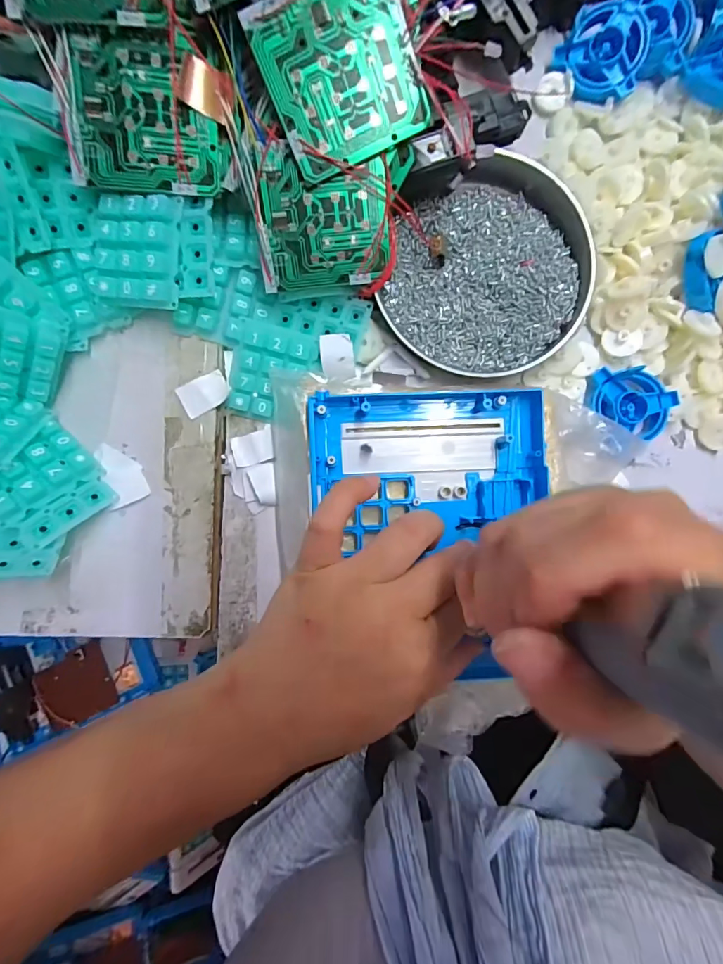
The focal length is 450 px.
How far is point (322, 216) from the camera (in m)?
0.246
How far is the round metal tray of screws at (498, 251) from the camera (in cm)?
28.4
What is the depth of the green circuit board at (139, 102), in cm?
22.9
